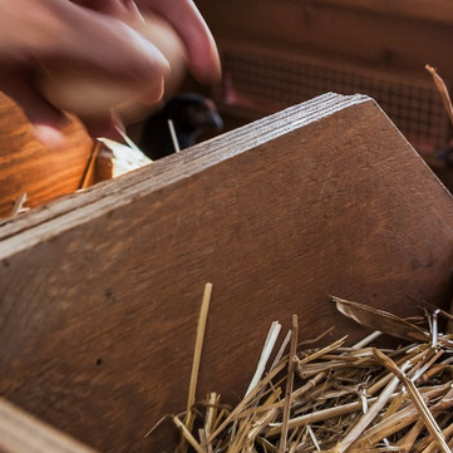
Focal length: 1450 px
Compute the depth of the metal mesh vent at x=343, y=79 in camera coordinates.
A) 615 mm
B) 2290 mm
C) 953 mm
D) 1477 mm
-> B) 2290 mm
depth from camera for point x=277, y=392
A) 970 mm
B) 596 mm
-> A) 970 mm
What is the distance between the camera and point x=207, y=424?
A) 1538 mm
B) 929 mm
-> B) 929 mm
Distance from the metal mesh vent at x=343, y=79 to point x=277, y=392?
A) 681 mm
B) 345 mm
C) 1345 mm
D) 2658 mm
-> C) 1345 mm
What's the distance from my viewpoint to point x=132, y=392?
A) 908 mm
B) 1779 mm
C) 464 mm
D) 3485 mm
-> A) 908 mm
